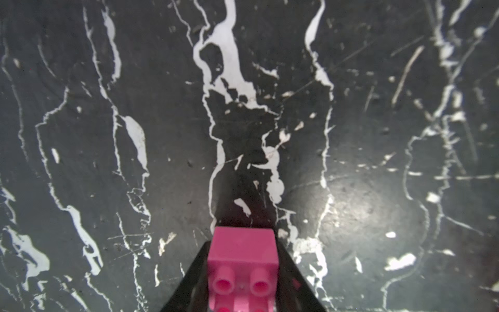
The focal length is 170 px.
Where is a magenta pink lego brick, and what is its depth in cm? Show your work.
Location: (243, 259)
Opposite edges: (208, 269), (277, 269)
Apparent span = 277 - 208 = 69 px
True span ≈ 3.1 cm
Depth = focal length * true span / apparent span = 170 * 3.1 / 69 = 7.6 cm
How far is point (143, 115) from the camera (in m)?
0.09
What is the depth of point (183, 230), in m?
0.10
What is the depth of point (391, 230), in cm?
8.6
